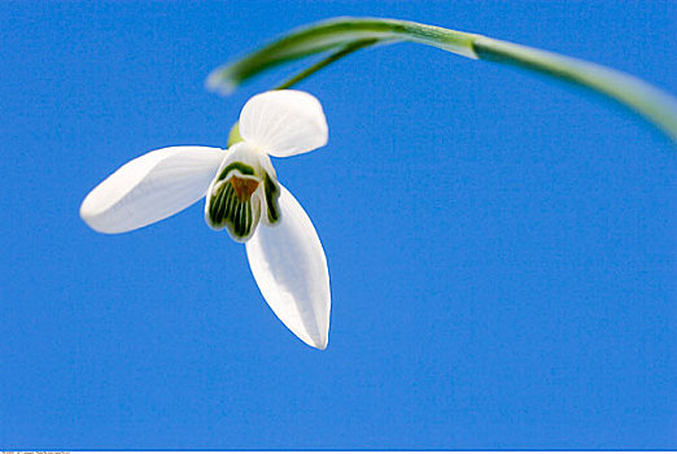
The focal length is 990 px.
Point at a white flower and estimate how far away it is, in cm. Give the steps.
Location: (239, 204)
Endpoints: (151, 152), (327, 269)
Apparent span = √((327 - 151)² + (269 - 152)²) = 211 px
Actual span ≈ 2.2 cm
Distance = focal length · actual span / apparent span = 990 · 2.2 / 211 = 10.3 cm
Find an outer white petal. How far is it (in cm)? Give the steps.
Location: (293, 273)
Endpoints: (280, 186), (314, 346)
Apparent span = √((314 - 280)² + (346 - 186)²) = 164 px
Actual span ≈ 1.8 cm
Distance = focal length · actual span / apparent span = 990 · 1.8 / 164 = 10.9 cm
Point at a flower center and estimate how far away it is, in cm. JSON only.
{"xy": [243, 193], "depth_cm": 10.6}
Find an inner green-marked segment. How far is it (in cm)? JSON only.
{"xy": [231, 213], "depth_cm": 10.7}
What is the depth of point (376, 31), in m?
0.095
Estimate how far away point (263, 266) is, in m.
0.112
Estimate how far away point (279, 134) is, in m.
0.099
